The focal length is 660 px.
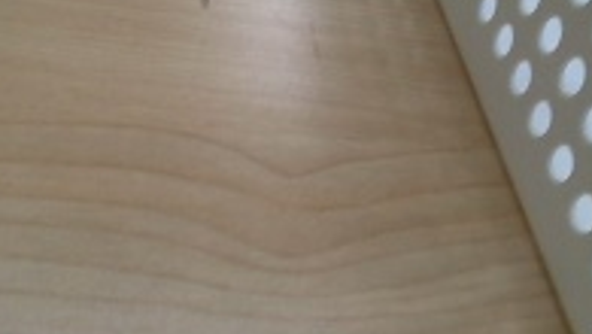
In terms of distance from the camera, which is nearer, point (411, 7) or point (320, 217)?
point (320, 217)

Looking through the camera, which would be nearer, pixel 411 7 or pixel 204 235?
pixel 204 235

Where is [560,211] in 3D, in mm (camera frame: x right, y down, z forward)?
(65, 11, 171)

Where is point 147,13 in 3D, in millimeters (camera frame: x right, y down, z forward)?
(-46, -47, 200)

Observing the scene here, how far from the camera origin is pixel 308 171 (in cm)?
17.8

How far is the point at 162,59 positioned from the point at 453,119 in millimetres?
89

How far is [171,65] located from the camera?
19.0 centimetres

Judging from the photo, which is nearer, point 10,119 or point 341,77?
point 10,119

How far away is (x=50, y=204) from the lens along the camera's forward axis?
0.494 feet

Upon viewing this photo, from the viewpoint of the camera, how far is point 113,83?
18.0cm

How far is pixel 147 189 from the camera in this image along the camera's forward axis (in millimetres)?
161

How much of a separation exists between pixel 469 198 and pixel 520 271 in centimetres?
2.4

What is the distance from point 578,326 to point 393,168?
60 mm

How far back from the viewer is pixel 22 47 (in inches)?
7.05

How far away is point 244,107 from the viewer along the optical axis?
0.186 meters

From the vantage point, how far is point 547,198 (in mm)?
177

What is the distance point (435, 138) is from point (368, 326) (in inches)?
2.68

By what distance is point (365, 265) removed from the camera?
164mm

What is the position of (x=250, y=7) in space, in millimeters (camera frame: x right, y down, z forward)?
(-15, -52, 215)

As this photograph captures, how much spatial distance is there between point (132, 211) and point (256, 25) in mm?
82

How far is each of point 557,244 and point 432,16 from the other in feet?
0.321

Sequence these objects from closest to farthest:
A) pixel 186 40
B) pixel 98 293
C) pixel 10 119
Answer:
pixel 98 293 → pixel 10 119 → pixel 186 40

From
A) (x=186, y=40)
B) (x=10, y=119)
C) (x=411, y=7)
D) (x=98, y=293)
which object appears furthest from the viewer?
(x=411, y=7)
